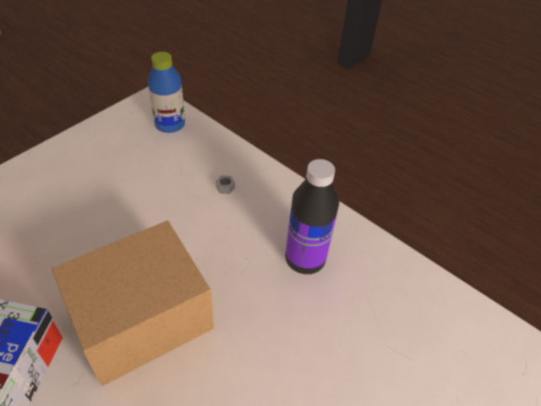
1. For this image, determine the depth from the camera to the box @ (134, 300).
~0.514 metres
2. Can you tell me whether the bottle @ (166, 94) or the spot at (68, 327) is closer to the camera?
the spot at (68, 327)
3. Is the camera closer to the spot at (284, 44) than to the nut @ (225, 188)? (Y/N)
N
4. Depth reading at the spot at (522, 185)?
~2.081 metres
